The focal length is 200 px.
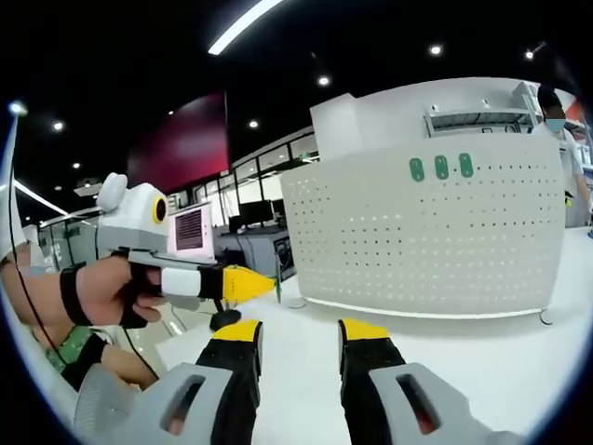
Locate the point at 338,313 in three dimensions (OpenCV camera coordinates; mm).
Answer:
(105, 227, 449)

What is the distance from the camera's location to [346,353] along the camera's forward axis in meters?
0.070

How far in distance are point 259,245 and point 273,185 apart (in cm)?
239.6

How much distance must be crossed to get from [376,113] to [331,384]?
119.73 inches

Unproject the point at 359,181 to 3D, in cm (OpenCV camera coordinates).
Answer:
(13.2, -8.7, 39.1)

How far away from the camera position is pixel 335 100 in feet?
8.286

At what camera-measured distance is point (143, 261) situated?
0.117 meters

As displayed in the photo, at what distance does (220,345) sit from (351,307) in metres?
0.456

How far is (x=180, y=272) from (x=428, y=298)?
0.436 metres

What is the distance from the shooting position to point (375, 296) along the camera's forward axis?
40.9 centimetres

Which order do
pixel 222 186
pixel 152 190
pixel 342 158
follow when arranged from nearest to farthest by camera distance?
pixel 152 190 → pixel 342 158 → pixel 222 186

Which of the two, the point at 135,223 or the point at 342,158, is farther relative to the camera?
the point at 342,158

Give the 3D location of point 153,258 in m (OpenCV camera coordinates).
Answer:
(-0.119, 0.029, 0.130)

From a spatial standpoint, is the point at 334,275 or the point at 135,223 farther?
the point at 334,275

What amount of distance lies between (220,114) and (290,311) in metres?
0.674

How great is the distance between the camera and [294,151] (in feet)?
12.924

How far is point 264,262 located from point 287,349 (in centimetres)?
209.0

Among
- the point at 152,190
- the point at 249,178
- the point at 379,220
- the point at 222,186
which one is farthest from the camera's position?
the point at 222,186

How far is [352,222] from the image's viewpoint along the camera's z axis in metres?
0.420

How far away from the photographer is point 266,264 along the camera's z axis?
2375 mm

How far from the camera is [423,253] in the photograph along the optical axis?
0.328 m

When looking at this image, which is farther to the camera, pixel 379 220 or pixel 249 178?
pixel 249 178

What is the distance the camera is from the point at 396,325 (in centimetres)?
34.2
